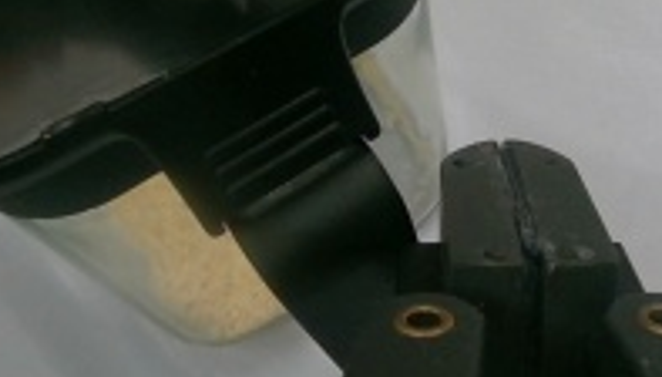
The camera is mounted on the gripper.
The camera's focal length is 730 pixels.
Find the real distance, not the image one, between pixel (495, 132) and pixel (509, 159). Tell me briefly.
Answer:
Looks like 74 mm.
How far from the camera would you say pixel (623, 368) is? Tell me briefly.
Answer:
Pixel (623, 368) sits about 64 mm away.
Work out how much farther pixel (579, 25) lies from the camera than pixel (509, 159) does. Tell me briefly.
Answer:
79 mm.
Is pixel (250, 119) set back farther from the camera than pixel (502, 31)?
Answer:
no
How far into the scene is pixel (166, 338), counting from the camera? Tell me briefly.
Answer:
Approximately 167 mm.
